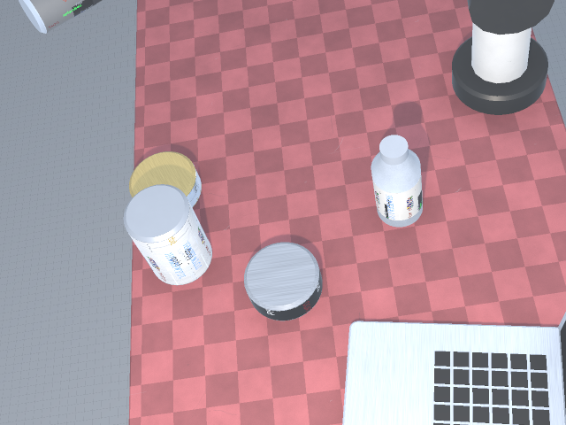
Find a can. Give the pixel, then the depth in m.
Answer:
(283, 281), 0.909 m

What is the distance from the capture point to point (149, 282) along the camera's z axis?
97.8 centimetres

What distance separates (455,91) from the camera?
104.0 cm

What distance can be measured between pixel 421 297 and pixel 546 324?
13.3cm

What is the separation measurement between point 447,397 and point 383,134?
1.143 feet

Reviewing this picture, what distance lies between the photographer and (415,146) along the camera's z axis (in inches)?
39.93

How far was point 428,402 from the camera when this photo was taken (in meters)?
0.835

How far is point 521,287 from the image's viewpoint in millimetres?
895

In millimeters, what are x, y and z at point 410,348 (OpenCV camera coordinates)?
(134, 142, 868)

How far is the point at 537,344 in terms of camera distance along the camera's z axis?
846 mm

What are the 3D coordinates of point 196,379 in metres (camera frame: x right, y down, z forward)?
(-0.094, 0.182, 0.904)

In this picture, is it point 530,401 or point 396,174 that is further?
point 396,174

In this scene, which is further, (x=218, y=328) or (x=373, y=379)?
(x=218, y=328)

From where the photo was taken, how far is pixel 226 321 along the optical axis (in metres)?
0.934

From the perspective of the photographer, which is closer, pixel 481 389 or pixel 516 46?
pixel 481 389

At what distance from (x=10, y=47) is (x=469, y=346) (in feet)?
5.484

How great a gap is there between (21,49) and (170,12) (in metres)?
1.063

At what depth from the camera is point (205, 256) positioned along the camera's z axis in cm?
95.6
